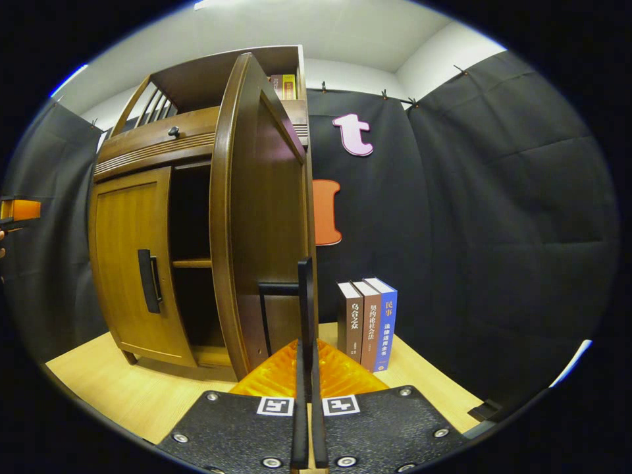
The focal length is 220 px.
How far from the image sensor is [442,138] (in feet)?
2.59

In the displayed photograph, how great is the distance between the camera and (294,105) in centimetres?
36.8

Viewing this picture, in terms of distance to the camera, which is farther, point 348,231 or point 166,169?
point 348,231

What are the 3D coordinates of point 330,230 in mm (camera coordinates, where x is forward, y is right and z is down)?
(886, 60, -30)

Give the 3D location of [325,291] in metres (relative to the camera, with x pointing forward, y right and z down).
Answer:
(0.885, 0.044, 0.267)

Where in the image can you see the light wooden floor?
[140, 388]

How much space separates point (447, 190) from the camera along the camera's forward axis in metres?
0.81

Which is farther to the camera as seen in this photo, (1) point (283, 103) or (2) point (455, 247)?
(2) point (455, 247)

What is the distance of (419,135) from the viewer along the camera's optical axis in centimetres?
94.2

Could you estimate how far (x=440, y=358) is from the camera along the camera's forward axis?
2.354ft

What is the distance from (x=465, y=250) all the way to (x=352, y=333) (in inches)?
25.21

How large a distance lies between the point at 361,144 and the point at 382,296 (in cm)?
81.1

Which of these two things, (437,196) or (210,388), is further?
(437,196)

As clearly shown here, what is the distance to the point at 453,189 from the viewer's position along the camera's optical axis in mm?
775

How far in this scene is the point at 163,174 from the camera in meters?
0.33

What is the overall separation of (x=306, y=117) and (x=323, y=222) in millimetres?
556

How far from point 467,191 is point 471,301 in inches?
20.20

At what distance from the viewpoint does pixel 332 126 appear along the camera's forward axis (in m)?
0.90
